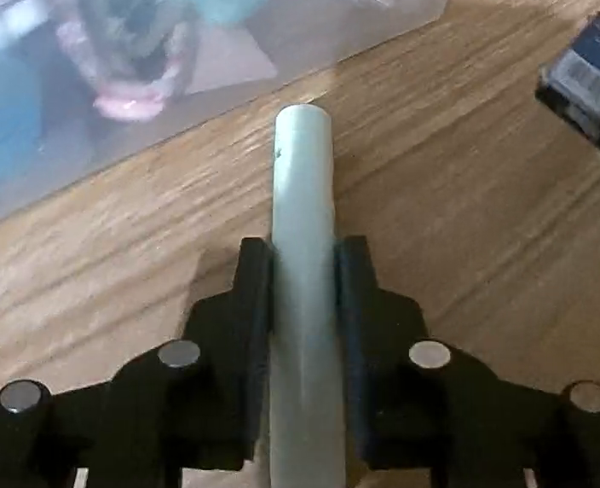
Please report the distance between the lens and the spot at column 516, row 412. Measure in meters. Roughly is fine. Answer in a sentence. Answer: The estimated depth of the spot at column 516, row 412 from the camera is 0.08 m.
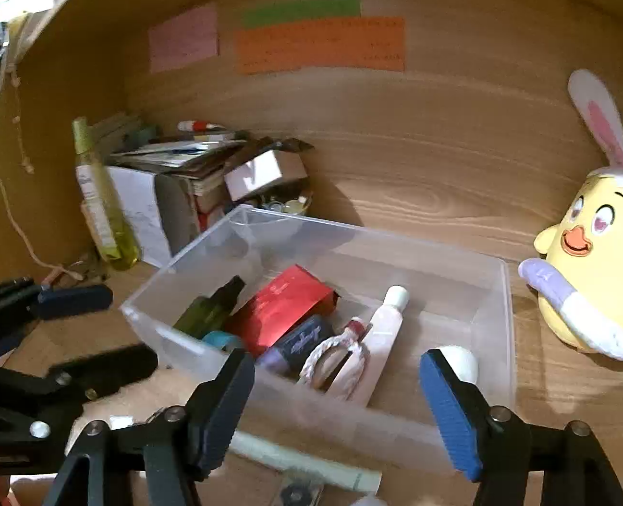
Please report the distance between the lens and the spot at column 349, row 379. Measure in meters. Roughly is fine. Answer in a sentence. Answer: The estimated depth of the spot at column 349, row 379 from the camera is 0.20 m.
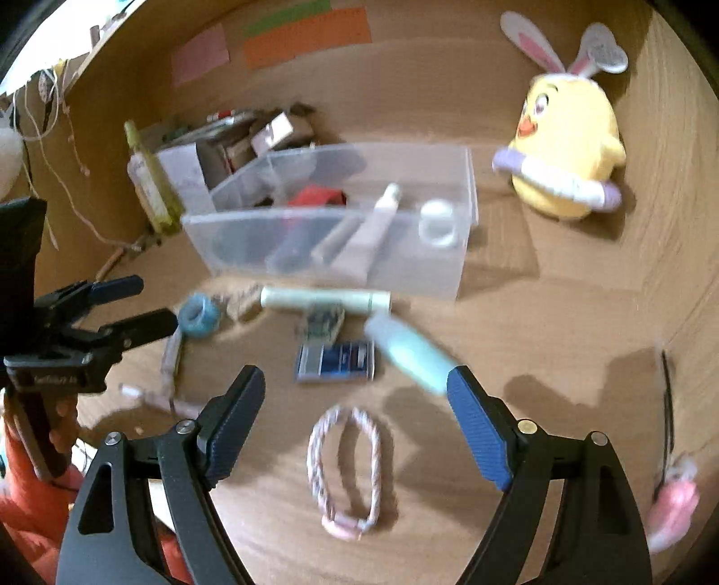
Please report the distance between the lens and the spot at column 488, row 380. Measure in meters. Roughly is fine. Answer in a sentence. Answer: The estimated depth of the spot at column 488, row 380 from the camera is 0.16 m.
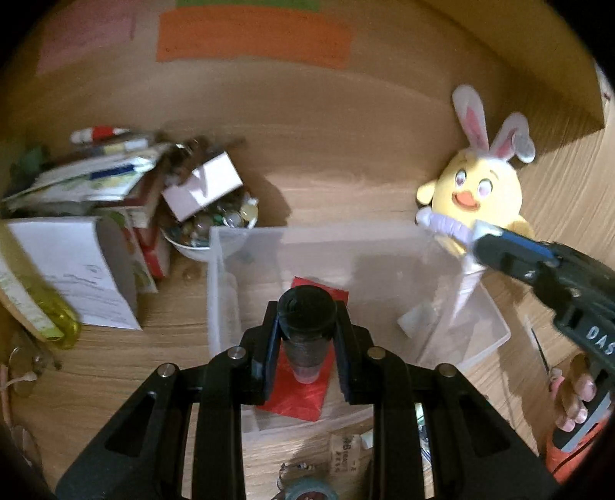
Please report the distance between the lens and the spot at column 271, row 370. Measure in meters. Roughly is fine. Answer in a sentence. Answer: The estimated depth of the spot at column 271, row 370 from the camera is 0.08 m.
